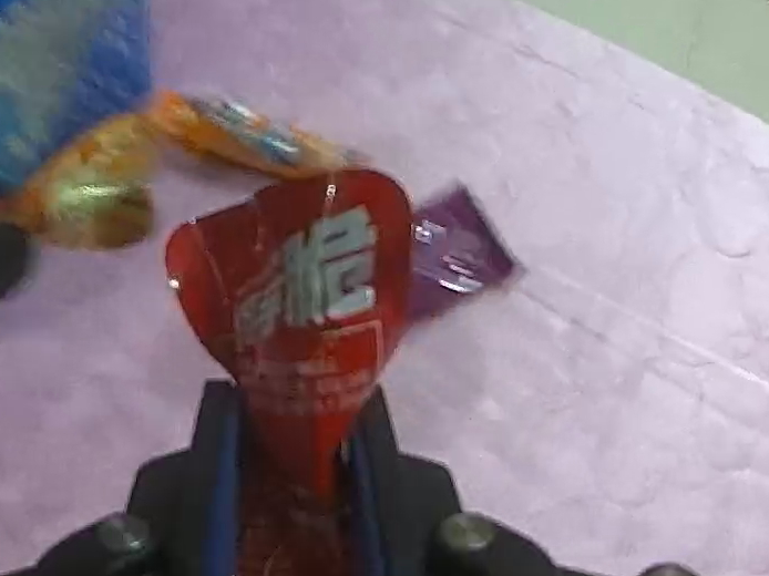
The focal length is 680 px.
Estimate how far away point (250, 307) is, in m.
0.109
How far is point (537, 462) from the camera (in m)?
0.246
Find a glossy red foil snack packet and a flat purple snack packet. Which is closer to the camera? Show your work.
Glossy red foil snack packet: pixel (301, 286), depth ≈ 10.0 cm
Flat purple snack packet: pixel (457, 247), depth ≈ 29.9 cm
Compare the depths: 10.0 < 29.9
Answer: glossy red foil snack packet
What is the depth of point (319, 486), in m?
0.107
